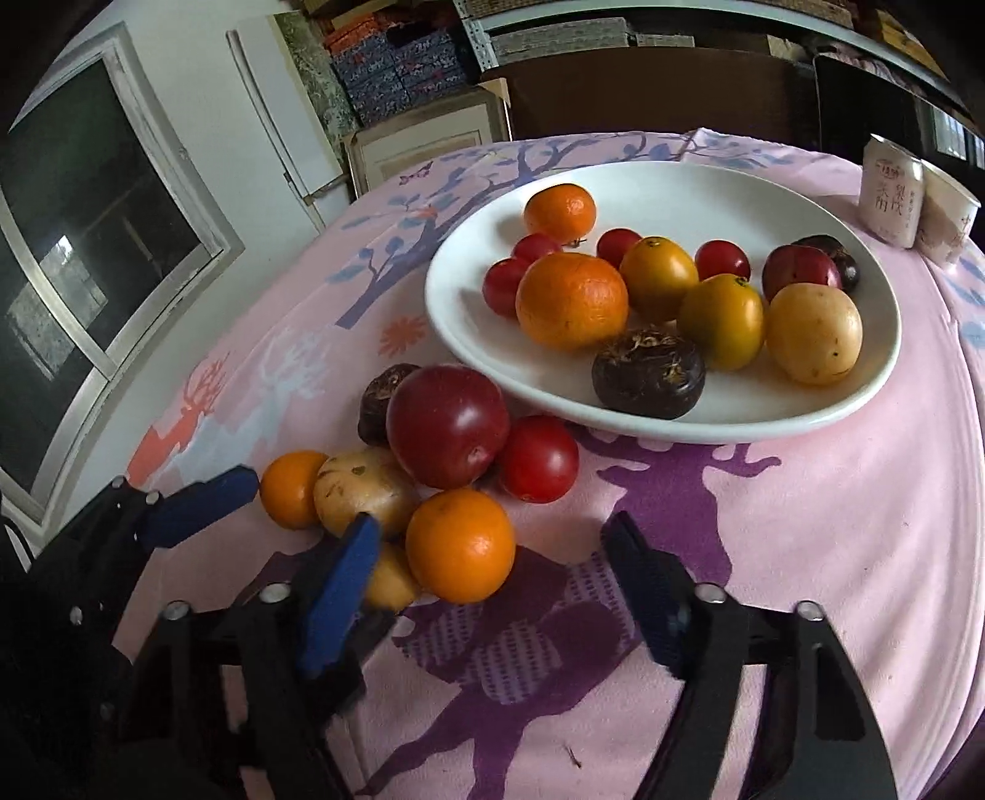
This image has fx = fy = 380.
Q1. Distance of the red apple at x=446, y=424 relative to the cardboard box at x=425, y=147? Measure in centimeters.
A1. 124.6 centimeters

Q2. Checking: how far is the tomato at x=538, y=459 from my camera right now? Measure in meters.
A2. 0.120 meters

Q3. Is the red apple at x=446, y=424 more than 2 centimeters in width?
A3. yes

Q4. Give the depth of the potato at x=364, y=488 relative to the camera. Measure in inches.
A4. 5.0 inches

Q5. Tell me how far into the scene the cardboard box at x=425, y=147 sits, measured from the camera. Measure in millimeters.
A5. 971 millimeters

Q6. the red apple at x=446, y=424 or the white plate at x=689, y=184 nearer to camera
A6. the red apple

